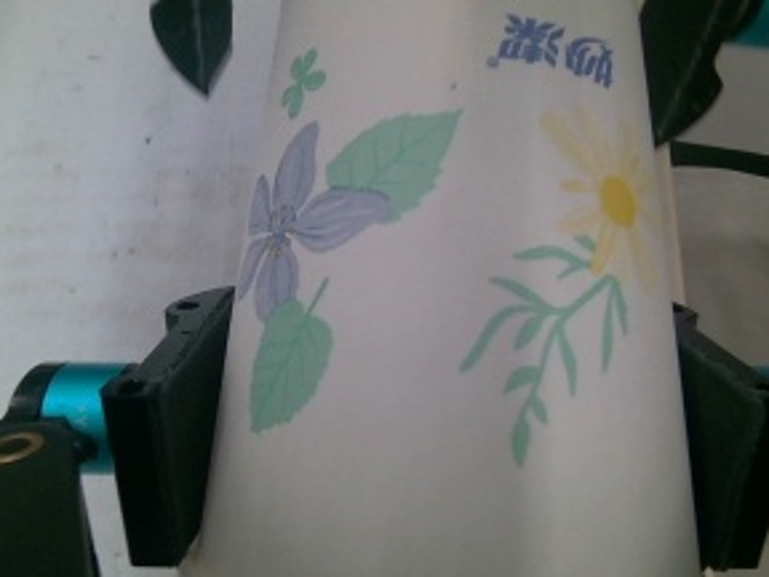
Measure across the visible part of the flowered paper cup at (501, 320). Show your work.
Actual size ≈ 5.8 cm
Edge pixels: (233, 320), (671, 320)
Apparent size = 671 − 233 = 438 px
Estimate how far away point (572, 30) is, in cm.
7.3
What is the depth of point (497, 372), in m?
0.06
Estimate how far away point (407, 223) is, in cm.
6.7
